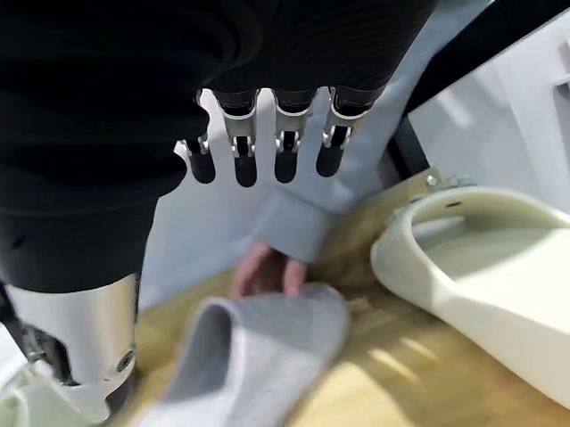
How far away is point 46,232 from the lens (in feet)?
0.198

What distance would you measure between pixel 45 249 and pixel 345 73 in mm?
87

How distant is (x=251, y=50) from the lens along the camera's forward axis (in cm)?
6.4

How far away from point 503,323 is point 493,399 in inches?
1.95

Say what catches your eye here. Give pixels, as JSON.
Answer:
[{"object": "smooth cream moulded slipper", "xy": [486, 258]}]

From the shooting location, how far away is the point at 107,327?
8.1cm

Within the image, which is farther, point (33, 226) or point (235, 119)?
point (235, 119)

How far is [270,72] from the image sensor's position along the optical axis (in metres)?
0.076

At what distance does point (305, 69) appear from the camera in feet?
0.253

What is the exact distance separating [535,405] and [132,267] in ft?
0.652

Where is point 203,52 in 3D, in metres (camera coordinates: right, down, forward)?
(-0.016, -0.031, 0.055)

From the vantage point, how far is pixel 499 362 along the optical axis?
0.156 m

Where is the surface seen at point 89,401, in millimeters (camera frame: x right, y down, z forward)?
(-69, 66, 93)

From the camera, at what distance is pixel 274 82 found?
0.081 metres

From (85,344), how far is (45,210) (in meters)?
0.048

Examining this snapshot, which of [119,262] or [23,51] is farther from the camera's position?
[119,262]

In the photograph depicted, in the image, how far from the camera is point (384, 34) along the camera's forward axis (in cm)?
6.9

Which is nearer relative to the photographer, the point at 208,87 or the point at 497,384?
the point at 208,87
